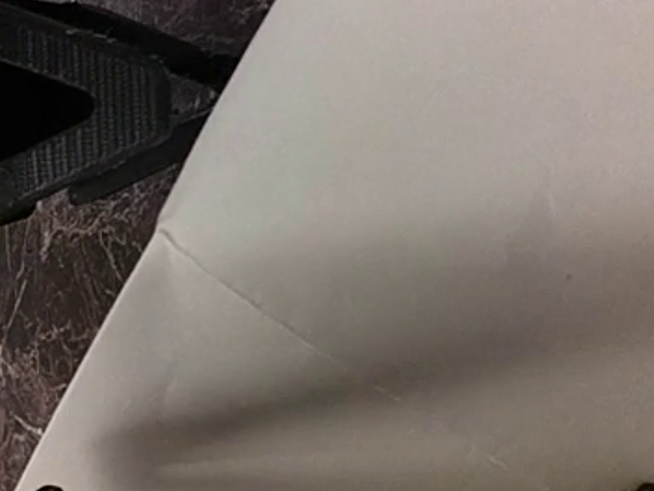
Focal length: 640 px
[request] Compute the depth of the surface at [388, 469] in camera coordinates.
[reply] Around 14.2 cm.
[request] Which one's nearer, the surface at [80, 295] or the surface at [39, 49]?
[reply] Looks like the surface at [39, 49].
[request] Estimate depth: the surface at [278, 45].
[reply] Maybe 17.4 cm.
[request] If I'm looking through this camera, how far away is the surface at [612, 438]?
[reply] Around 10.3 cm.
